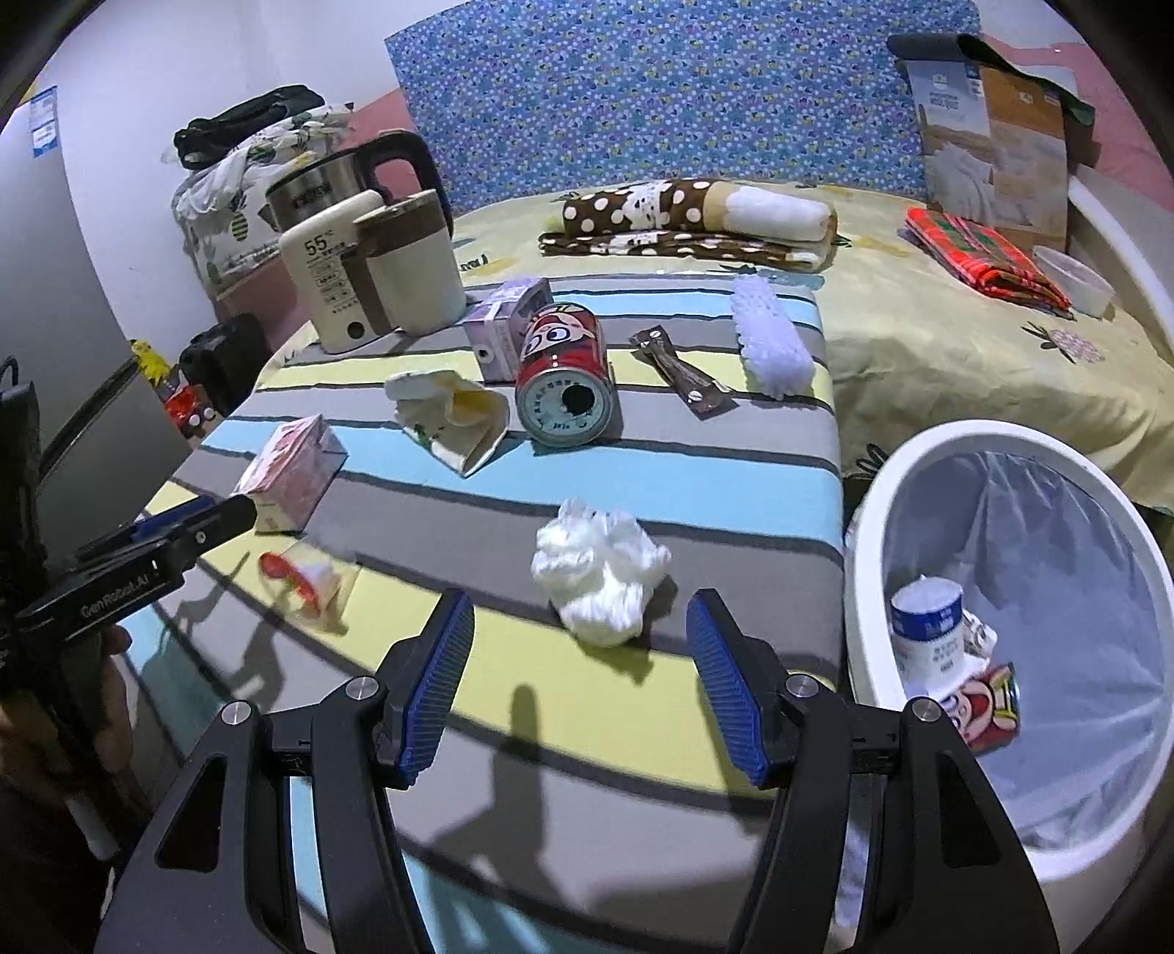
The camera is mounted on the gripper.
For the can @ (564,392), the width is 4.7 centimeters.
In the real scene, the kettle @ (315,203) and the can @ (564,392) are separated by 37.4 centimeters, point to point.
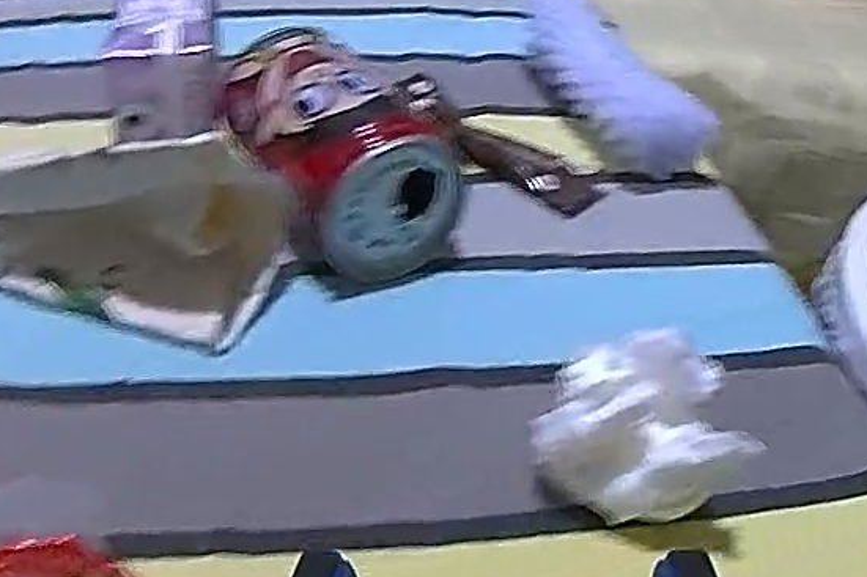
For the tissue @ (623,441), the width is 4.7 centimeters.
